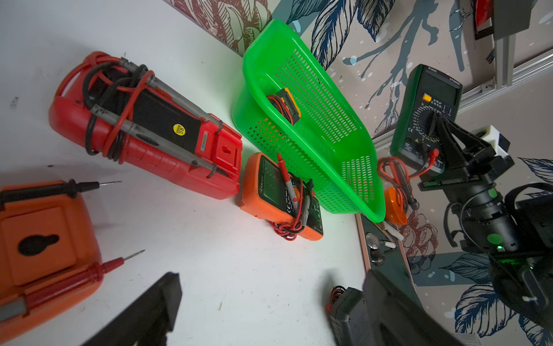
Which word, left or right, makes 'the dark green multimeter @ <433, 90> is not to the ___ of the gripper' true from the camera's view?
Left.
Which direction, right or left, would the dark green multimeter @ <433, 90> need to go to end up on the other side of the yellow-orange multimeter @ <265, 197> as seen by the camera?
Left.
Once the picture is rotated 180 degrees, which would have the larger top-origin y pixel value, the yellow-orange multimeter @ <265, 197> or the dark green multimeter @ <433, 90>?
The dark green multimeter.
